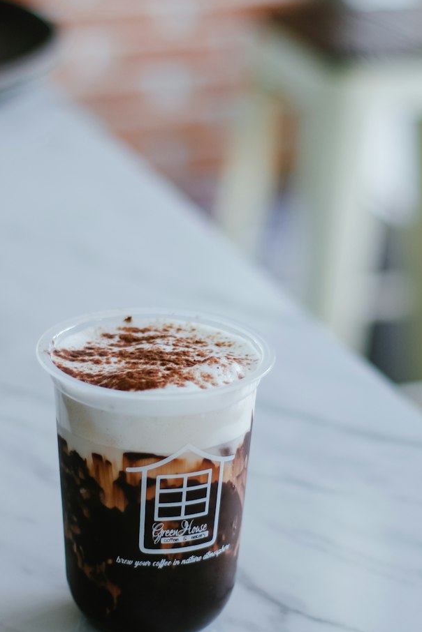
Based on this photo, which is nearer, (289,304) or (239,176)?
(289,304)

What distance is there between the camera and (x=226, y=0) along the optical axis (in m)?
3.01

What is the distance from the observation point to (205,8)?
9.83 feet

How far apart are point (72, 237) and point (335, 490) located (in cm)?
43

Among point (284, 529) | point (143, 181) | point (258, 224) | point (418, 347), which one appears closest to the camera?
point (284, 529)

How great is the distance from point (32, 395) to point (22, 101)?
24.8 inches

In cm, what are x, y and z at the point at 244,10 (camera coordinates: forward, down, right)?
(304, -83, 9)

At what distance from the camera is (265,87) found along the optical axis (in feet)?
7.27

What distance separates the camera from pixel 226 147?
3.18 m

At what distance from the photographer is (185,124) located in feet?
10.2

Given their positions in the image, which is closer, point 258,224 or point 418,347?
point 418,347

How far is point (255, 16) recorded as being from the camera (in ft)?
9.94

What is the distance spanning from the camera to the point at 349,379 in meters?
0.83

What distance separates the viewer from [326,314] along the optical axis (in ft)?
6.69

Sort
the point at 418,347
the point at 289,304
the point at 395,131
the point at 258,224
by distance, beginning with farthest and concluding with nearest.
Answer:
the point at 395,131
the point at 258,224
the point at 418,347
the point at 289,304

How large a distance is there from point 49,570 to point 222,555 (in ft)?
0.39

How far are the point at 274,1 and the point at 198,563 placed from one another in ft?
8.84

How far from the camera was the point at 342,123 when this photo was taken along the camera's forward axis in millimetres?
1961

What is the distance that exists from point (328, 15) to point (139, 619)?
174 centimetres

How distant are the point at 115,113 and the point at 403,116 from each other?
3.50 ft

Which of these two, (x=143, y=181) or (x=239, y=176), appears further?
(x=239, y=176)

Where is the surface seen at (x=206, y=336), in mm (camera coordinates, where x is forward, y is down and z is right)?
(590, 11, -2)

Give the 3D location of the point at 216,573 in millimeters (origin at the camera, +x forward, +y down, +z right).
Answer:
(571, 132, 3)
